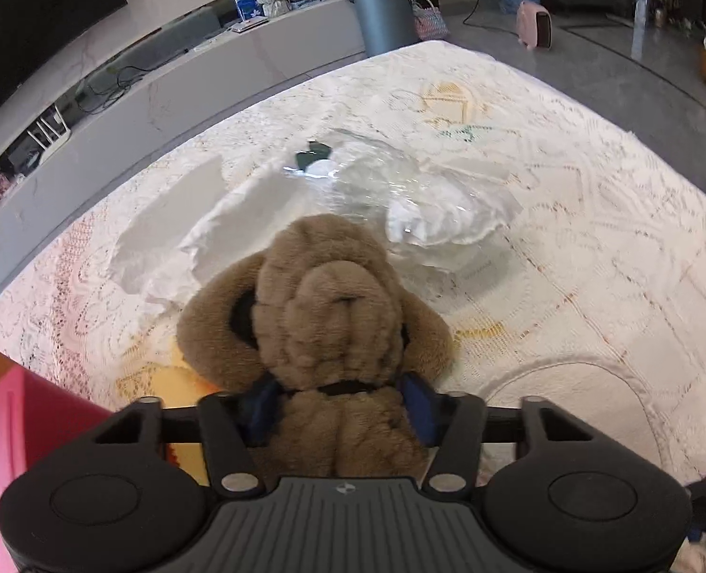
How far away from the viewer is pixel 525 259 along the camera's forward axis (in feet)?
0.631

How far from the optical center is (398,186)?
0.174 m

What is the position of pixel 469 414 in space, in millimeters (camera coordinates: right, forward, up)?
(31, 87, -34)

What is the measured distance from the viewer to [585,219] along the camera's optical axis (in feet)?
0.650

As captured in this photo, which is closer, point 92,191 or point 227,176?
point 227,176

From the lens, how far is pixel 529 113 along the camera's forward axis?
0.897 feet

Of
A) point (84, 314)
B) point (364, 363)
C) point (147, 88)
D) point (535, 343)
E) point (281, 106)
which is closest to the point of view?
point (364, 363)

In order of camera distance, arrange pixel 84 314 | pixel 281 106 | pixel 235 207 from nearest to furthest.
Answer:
pixel 235 207
pixel 84 314
pixel 281 106

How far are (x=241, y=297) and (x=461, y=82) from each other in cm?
33.7

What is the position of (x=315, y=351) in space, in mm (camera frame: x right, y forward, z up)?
(-13, 118, -22)

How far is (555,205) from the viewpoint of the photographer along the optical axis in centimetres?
20.9

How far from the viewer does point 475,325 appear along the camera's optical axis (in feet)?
0.581

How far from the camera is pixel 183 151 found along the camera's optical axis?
0.364m

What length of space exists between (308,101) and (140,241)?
250mm

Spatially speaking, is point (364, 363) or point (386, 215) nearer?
point (364, 363)

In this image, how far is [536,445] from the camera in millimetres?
66

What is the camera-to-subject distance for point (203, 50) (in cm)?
117.4

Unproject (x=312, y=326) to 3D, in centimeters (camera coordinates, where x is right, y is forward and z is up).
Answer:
(-1.3, 11.8, -1.3)

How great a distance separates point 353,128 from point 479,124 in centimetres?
11.5

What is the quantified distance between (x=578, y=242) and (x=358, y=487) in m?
0.204

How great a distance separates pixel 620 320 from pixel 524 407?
12.7cm

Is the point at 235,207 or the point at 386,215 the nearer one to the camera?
the point at 386,215

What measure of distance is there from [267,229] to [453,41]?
1.768m
